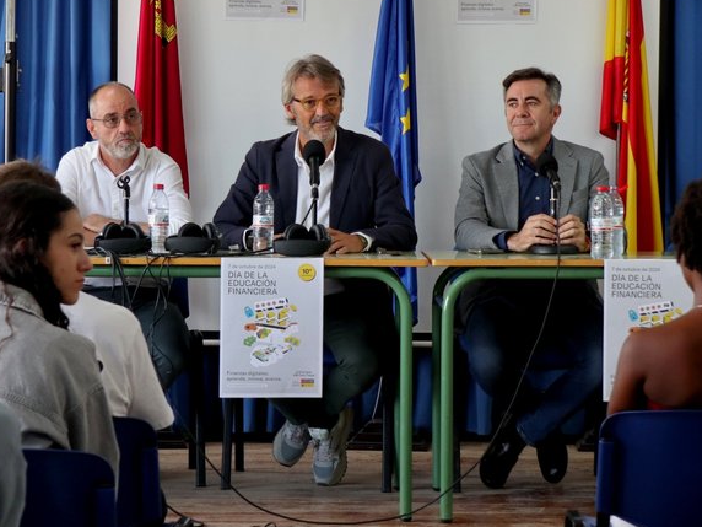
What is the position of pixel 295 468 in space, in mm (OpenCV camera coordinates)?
(-193, 708, 4272)

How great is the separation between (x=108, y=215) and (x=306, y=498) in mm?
1346

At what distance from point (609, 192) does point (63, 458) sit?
8.30ft

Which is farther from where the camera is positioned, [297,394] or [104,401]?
[297,394]

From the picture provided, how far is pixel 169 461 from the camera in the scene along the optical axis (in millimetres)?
4343

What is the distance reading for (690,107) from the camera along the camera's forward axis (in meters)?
4.92

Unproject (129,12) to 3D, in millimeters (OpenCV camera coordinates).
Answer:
(-889, -1005, 4910)

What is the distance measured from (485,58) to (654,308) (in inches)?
72.3

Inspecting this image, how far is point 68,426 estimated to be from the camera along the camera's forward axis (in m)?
1.90

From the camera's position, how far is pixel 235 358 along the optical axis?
347cm

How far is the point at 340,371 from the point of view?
3.87 metres

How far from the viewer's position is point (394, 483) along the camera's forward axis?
3993mm

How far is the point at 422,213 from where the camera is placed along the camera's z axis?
4.99 meters

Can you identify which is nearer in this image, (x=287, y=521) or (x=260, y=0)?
(x=287, y=521)

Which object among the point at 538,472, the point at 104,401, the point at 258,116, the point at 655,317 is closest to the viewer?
the point at 104,401

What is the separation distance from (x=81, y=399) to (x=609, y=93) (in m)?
3.40

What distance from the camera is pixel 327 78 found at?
426 cm

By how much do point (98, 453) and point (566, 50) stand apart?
346 centimetres

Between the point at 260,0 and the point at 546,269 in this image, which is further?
the point at 260,0

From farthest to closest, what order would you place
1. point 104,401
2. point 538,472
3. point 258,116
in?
point 258,116
point 538,472
point 104,401

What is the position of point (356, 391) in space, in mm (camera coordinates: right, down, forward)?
(17, 400, 3878)

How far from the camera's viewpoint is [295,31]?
4962 millimetres

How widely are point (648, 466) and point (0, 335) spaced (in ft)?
3.58
